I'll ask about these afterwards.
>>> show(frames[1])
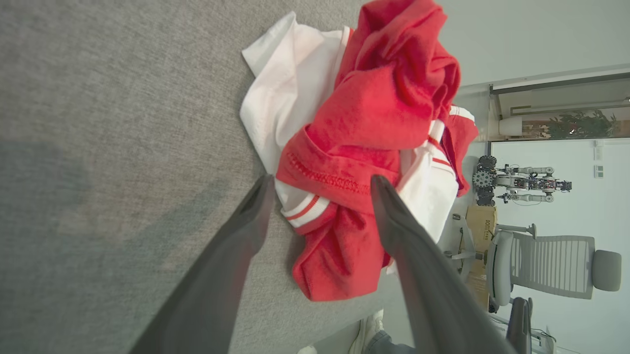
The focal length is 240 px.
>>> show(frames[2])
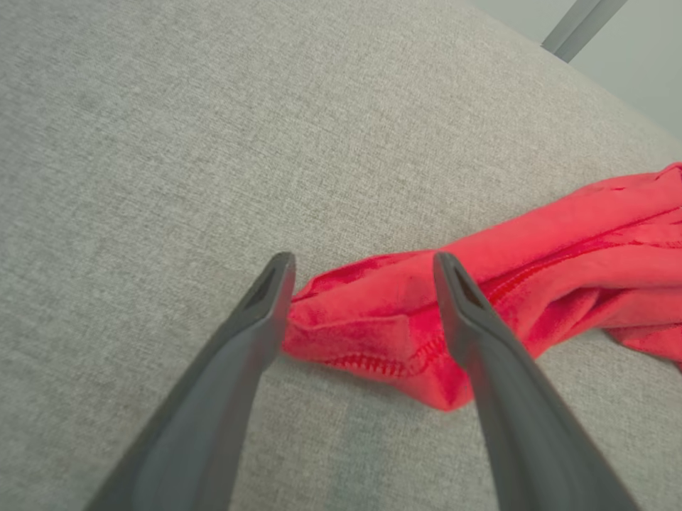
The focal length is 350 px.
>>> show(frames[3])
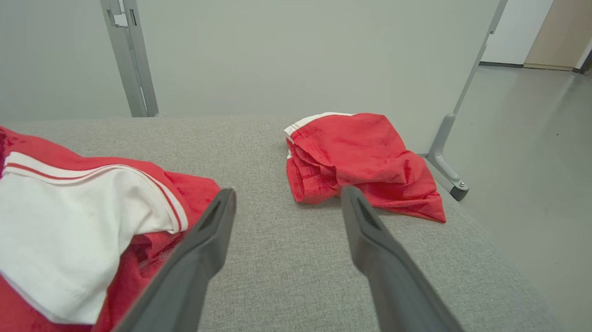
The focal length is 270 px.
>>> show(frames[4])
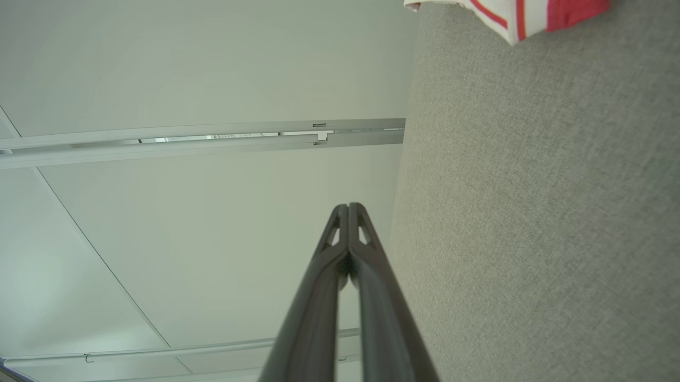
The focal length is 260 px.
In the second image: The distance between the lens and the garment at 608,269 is 13.4 centimetres.
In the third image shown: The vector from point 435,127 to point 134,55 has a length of 96.2 centimetres.
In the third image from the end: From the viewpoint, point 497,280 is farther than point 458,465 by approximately 2.1 centimetres.
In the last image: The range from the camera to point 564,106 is 13.6 centimetres.
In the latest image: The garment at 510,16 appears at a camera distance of 12.9 centimetres.
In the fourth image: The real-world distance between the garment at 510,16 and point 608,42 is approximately 4.5 centimetres.
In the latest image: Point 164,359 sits 109.1 centimetres from the camera.
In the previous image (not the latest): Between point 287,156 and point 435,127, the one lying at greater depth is point 435,127.
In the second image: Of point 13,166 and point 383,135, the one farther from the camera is point 383,135.
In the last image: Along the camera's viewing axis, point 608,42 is 11.2 centimetres out.
